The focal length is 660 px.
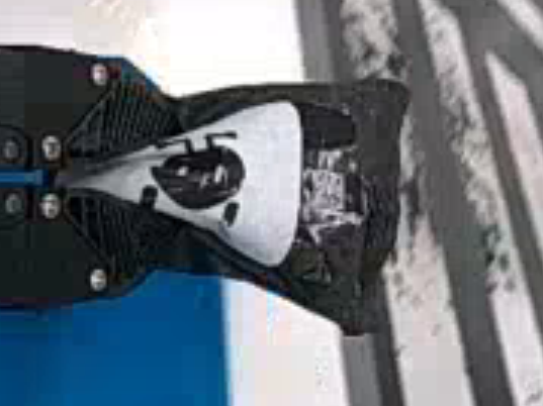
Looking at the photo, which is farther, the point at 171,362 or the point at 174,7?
the point at 174,7

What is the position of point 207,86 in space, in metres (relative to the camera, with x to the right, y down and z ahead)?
(-0.043, -0.083, 0.478)

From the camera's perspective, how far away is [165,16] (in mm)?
473

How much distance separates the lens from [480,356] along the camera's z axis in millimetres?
2233

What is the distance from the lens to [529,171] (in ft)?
11.180

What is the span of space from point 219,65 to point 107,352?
10.13 inches

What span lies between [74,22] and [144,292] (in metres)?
0.192

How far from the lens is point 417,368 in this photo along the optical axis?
192.0cm

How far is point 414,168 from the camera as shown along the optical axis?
2.386 meters

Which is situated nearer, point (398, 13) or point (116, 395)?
point (116, 395)

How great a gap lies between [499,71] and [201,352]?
3.827 metres

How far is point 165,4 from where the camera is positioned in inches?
18.80

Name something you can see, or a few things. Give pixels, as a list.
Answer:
- white-marked black package (256, 183)

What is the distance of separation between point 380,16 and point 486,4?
1769 mm

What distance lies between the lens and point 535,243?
3.062 meters

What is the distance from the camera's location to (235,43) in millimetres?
522

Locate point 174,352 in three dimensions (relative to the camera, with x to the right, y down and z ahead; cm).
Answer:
(-3.9, 6.2, 28.8)

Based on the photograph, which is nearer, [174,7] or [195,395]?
[195,395]
